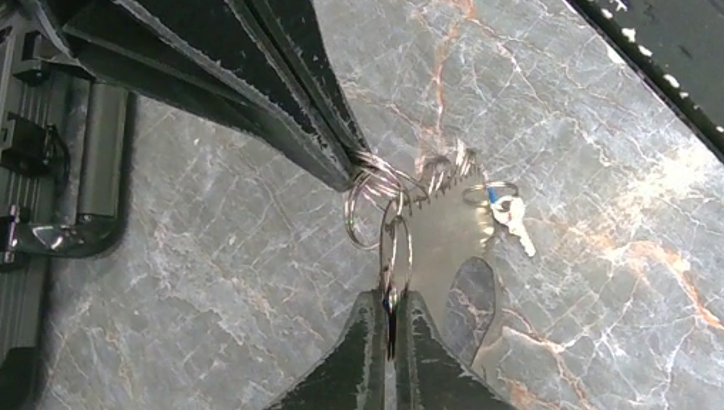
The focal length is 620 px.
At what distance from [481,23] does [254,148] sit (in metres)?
0.148

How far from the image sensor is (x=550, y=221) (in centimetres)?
29.0

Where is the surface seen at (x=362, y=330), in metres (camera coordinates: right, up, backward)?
(0.000, -0.024, -0.115)

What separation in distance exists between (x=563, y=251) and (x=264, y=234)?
16.4 centimetres

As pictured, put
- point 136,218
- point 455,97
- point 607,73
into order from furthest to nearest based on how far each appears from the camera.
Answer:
1. point 136,218
2. point 455,97
3. point 607,73

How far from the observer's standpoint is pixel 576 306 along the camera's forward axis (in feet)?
0.899

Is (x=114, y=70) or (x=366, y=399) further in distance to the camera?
(x=114, y=70)

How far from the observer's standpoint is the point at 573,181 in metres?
0.291

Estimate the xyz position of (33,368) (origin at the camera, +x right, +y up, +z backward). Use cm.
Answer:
(-19.1, -9.5, -36.6)

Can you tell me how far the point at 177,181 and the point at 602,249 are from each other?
0.823 ft

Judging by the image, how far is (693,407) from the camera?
244 millimetres

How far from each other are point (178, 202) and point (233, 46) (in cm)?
27.1

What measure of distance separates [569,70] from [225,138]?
203mm

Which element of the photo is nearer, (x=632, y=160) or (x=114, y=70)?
(x=114, y=70)

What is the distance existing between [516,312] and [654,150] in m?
0.100

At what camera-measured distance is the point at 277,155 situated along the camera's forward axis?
1.192 ft

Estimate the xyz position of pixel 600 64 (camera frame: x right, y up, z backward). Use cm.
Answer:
(11.9, 7.0, -30.3)

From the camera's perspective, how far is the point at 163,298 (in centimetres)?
36.5

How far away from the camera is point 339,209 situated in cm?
33.6

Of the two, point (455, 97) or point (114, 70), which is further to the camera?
point (455, 97)

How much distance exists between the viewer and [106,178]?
0.385 meters

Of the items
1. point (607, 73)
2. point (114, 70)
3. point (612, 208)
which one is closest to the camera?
point (114, 70)

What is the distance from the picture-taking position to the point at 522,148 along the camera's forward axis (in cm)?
30.6
